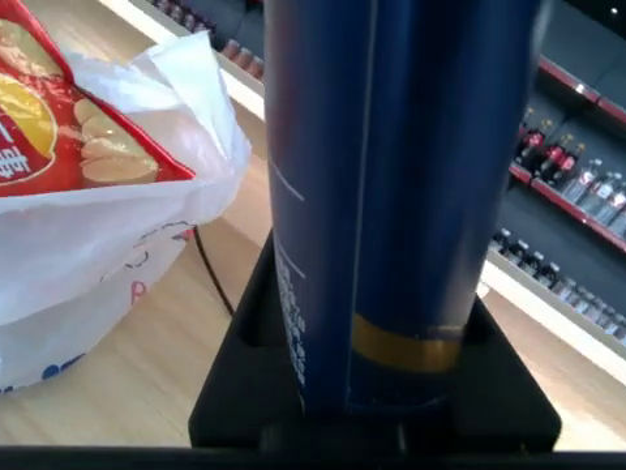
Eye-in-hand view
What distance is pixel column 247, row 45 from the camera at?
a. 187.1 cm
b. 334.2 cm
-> a
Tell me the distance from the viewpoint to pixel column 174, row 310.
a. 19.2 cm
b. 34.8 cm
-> b
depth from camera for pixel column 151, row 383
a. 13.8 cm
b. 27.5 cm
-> b
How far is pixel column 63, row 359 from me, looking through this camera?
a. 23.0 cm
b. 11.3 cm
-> a
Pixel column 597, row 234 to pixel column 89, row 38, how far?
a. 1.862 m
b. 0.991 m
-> a
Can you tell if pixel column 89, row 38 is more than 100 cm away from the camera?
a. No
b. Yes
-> a
